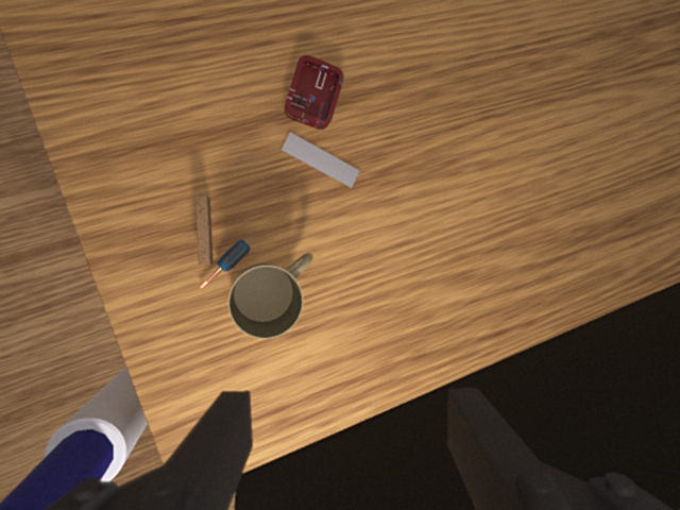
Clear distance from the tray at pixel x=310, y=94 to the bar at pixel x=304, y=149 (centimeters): 2
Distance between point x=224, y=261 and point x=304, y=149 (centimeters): 19
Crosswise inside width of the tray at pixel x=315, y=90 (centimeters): 5
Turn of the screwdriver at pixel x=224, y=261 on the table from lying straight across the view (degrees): 45
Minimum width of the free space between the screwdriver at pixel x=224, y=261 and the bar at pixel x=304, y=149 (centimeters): 14
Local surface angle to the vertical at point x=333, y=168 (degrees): 90
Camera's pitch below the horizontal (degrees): 77
